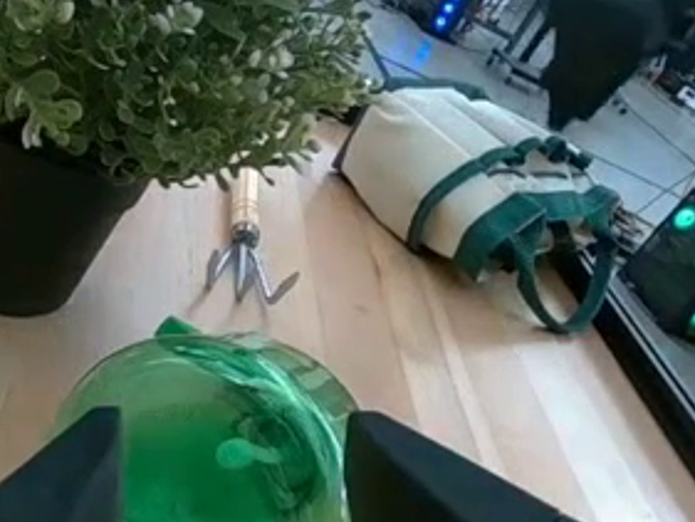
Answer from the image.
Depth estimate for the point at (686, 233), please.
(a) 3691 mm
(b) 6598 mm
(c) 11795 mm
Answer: (a)
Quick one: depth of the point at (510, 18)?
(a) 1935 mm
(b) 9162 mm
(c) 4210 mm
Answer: (c)
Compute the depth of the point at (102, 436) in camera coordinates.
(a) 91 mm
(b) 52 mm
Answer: (a)
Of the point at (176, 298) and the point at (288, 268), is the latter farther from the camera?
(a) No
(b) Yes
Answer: (b)
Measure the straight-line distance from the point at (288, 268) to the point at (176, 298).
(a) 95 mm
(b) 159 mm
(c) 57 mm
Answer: (a)
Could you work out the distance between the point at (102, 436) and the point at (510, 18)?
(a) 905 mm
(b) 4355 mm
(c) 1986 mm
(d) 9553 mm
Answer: (b)
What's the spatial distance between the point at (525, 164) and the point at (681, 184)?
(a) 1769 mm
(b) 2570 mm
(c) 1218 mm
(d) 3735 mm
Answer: (d)
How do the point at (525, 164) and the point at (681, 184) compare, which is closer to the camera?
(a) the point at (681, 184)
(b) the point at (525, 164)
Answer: (b)
